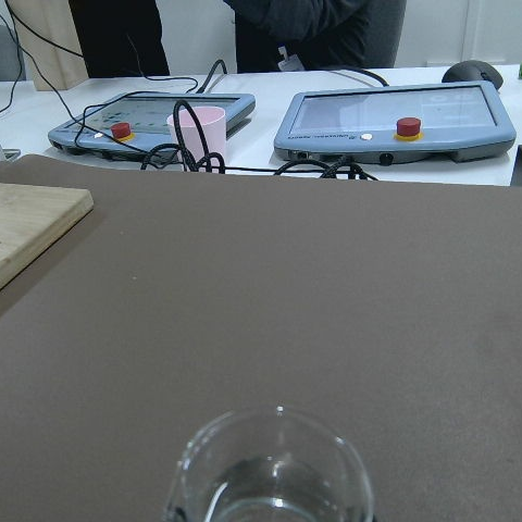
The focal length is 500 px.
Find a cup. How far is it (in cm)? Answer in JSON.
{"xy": [261, 464], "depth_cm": 16.3}
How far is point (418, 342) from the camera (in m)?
0.252
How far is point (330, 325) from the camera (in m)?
0.270
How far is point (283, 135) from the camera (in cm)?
69.1
